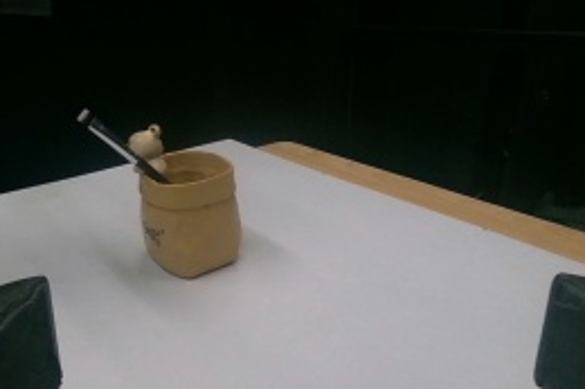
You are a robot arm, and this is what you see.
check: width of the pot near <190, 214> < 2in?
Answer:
no
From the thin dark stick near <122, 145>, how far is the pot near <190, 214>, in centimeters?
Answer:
6.8cm
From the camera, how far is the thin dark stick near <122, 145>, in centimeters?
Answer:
34.5cm
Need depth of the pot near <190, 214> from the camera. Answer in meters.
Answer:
0.348m
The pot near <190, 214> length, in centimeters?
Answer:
10.4cm
